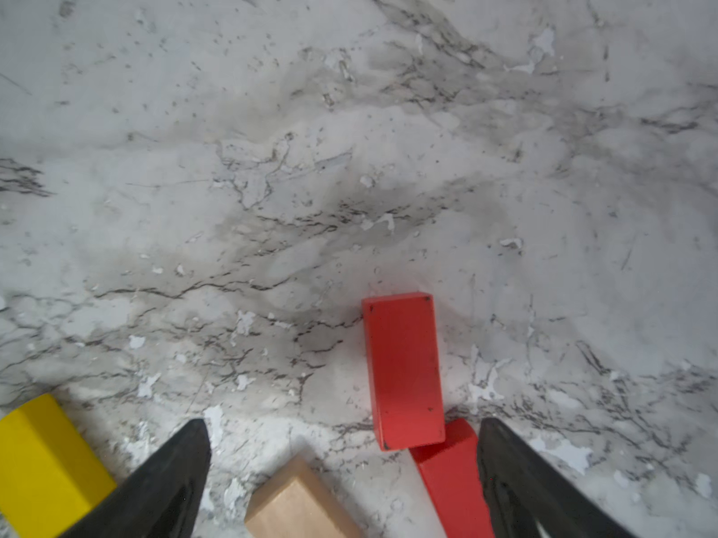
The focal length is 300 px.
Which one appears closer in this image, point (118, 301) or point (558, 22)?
point (118, 301)

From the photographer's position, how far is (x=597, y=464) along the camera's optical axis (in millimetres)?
163

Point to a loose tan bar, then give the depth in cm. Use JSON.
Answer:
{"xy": [299, 502], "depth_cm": 12.5}

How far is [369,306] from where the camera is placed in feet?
0.423

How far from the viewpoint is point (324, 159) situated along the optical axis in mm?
138

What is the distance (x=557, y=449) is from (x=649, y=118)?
16.1 cm

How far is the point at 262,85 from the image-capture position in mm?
133

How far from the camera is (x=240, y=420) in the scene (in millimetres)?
136

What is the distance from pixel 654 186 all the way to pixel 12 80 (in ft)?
0.993

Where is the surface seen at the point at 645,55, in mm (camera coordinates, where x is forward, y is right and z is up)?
(160, 141, 99)

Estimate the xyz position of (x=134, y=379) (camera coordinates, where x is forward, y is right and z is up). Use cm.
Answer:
(12.8, -10.2, -4.6)

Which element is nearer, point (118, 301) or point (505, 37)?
point (118, 301)

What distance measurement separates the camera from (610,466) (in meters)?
0.164

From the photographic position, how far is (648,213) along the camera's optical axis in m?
0.163

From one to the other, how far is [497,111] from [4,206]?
22.7cm

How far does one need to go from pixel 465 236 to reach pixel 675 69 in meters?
0.133

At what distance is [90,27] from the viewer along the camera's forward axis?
0.399 feet
